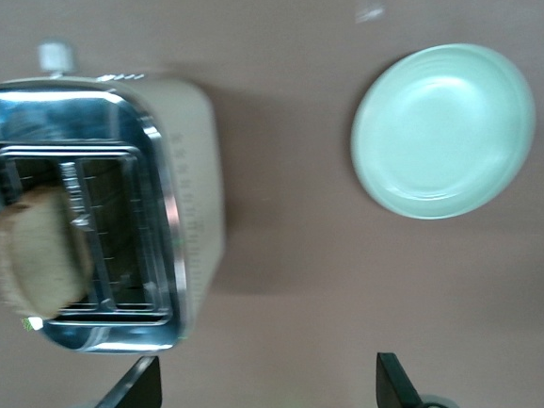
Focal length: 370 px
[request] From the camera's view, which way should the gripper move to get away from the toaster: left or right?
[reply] right
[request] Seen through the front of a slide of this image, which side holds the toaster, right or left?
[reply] left
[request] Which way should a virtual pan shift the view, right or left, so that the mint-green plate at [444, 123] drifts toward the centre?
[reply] right
